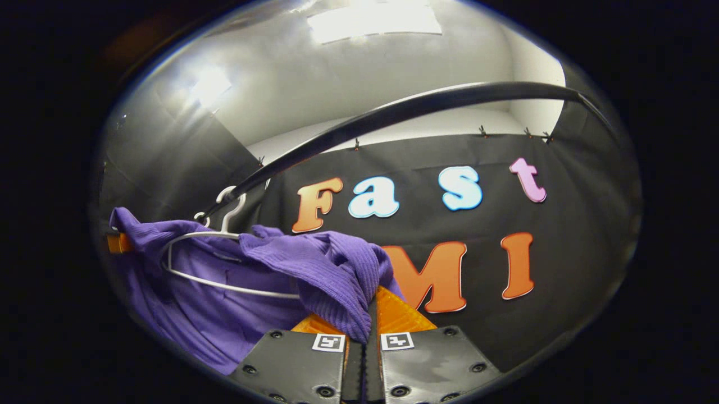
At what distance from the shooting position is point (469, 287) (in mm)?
565

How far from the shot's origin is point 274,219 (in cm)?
93.3

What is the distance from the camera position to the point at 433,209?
30.10 inches

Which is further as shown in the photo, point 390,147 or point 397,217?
point 390,147

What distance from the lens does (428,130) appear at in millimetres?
1122

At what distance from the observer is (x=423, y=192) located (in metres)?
0.818

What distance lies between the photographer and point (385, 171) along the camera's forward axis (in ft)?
3.066

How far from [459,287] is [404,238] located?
1.115ft

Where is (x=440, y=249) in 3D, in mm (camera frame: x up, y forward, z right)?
(-204, 671, 329)

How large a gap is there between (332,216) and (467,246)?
0.642 m

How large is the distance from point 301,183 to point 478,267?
104.8 centimetres

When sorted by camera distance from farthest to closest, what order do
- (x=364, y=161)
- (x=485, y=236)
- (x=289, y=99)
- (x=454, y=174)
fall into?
(x=289, y=99) > (x=364, y=161) > (x=454, y=174) > (x=485, y=236)

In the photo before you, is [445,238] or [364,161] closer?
[445,238]

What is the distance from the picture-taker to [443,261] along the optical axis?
25.46 inches

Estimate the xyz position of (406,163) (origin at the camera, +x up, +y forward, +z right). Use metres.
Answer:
(0.266, 0.930, 0.251)

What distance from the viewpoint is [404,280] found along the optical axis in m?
0.654

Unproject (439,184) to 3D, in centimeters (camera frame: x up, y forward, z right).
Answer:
(11.8, 81.5, 38.4)

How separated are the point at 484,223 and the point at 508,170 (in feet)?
1.390

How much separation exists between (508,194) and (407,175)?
555 mm

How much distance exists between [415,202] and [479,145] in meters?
0.617

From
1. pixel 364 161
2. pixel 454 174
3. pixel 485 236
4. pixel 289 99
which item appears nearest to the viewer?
pixel 485 236

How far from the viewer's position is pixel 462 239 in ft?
2.192

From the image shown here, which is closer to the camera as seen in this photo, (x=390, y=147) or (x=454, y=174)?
(x=454, y=174)
